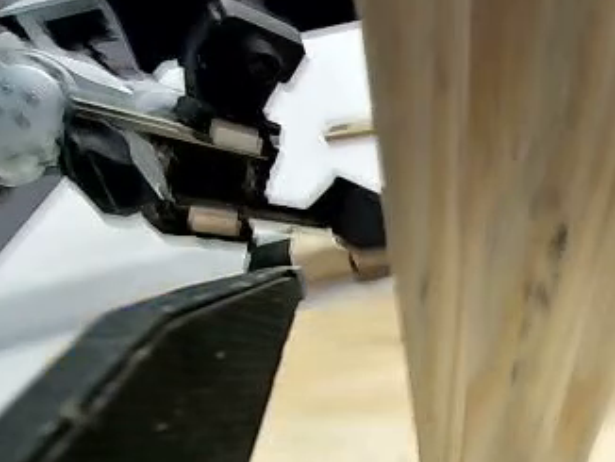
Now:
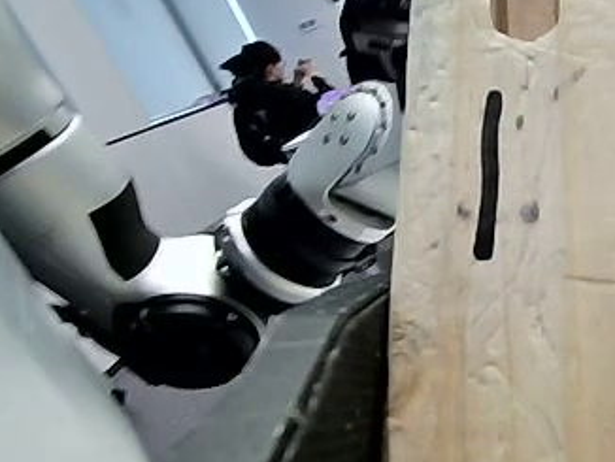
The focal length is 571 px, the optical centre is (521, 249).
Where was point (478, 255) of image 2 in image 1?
moved
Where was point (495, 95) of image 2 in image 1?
moved
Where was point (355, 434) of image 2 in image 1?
on the gripper
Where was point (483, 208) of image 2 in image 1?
moved
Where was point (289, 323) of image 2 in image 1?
on the gripper
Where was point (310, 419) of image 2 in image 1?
on the gripper
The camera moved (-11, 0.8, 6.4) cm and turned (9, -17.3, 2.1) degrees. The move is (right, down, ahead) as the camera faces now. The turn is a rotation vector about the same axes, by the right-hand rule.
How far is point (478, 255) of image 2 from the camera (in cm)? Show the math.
Match in image 1: it moved, so can't triangulate
Depth by eye ≈ 8.2 cm
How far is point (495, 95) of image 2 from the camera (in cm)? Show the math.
Match in image 1: it moved, so can't triangulate
Depth by eye ≈ 9.0 cm
